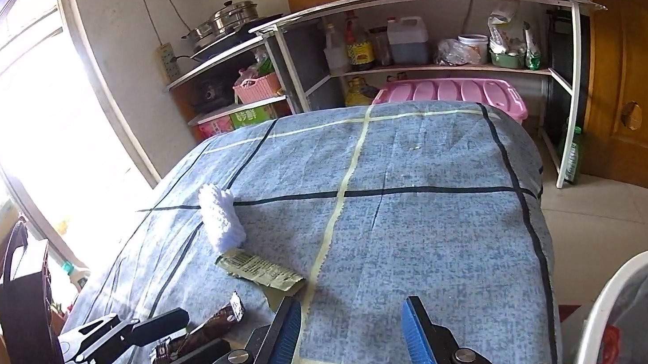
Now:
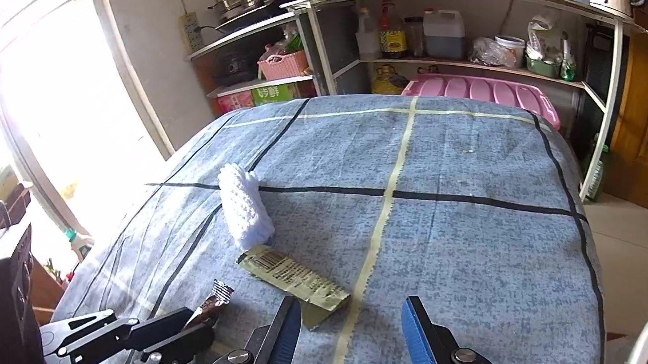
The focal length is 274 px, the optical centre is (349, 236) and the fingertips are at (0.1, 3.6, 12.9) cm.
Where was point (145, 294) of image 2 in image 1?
[142, 303]
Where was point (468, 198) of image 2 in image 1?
[411, 188]
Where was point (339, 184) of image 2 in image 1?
[300, 192]
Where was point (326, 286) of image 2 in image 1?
[284, 274]
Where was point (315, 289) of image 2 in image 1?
[275, 276]
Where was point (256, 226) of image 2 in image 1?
[229, 233]
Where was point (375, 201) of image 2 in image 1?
[330, 202]
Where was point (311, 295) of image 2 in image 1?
[271, 281]
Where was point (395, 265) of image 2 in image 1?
[344, 252]
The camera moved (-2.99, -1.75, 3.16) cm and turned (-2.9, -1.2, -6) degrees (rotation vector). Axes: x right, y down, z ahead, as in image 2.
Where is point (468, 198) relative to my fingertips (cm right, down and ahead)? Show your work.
In image 1: (411, 188)
Lens distortion: too large to triangulate
Depth ≈ 19.9 cm
Right of the camera ≈ 9.4 cm
Down from the camera ≈ -3.0 cm
From the fingertips = (right, down, depth) − fingertips = (9.4, -3.0, 19.9) − (0.1, 3.6, 12.9) = (9.3, -6.6, 7.0) cm
Would closing now pinch that exact spot? no
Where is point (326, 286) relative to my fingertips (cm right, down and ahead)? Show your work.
In image 1: (284, 274)
Lens distortion: small
With the camera's turn undone = (284, 274) rotated by (2.9, 1.2, 6) degrees = (287, 253)
Disparity in x = 287 − 326 = -39 px
Pixels from centre = 287 − 349 = -62 px
Depth = (focal length × move right − pixels from centre × move ahead) ÷ disparity = (274 × (-2.99) − (-62) × 3.16) ÷ (-39) = (-819.26 − (-195.92)) ÷ (-39) = -623.34 ÷ (-39) = 16.0 cm
Right of the camera = (x − centre x) × depth ÷ focal length = (326 − 349) × 16.0 ÷ 274 = -1.3 cm
Down from the camera = (y − centre y) × depth ÷ focal length = (286 − 236) × 16.0 ÷ 274 = 2.9 cm
From the fingertips = (right, down, depth) − fingertips = (-1.3, 2.9, 16.0) − (0.1, 3.6, 12.9) = (-1.4, -0.7, 3.1) cm
Would closing now pinch that exact spot? no
